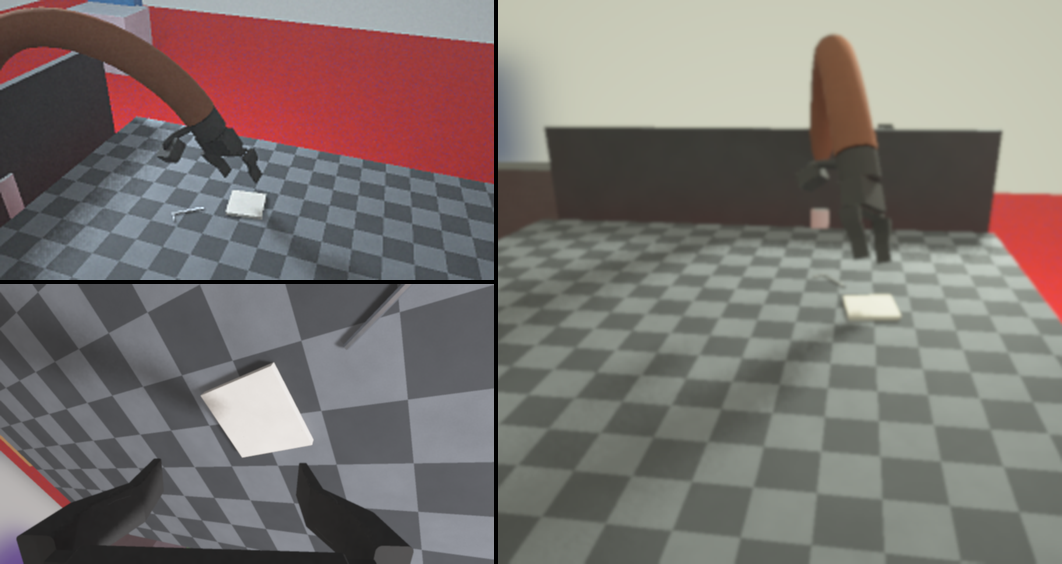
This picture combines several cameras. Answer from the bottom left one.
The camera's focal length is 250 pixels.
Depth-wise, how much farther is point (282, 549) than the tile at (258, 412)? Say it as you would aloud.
five inches
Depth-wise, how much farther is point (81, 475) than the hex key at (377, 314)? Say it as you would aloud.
thirteen inches
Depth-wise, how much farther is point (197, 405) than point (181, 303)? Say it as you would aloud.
two inches
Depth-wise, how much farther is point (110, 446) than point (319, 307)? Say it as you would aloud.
eight inches
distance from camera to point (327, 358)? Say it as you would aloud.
six inches
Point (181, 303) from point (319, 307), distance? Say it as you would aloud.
four inches
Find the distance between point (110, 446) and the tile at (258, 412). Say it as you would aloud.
ten inches
